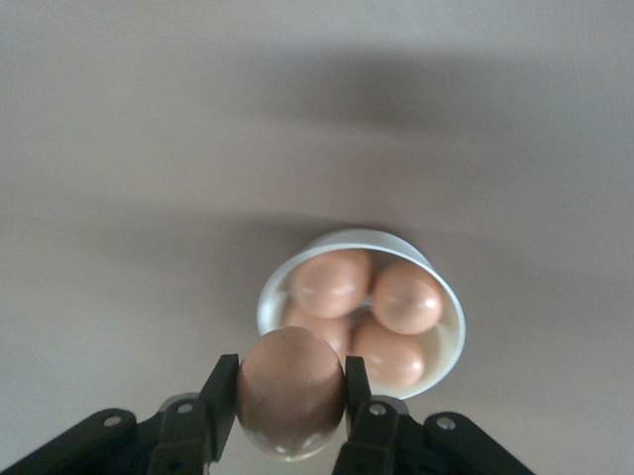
| nearest to cam (the egg at (x=289, y=391)|pixel (x=83, y=174)) | The egg at (x=289, y=391). |
| pixel (x=79, y=453)/pixel (x=114, y=381) farther from lens | Pixel (x=114, y=381). |
| pixel (x=226, y=232) or pixel (x=309, y=342) in front | Pixel (x=309, y=342). |
| pixel (x=612, y=202) camera range | 8.5 inches. |
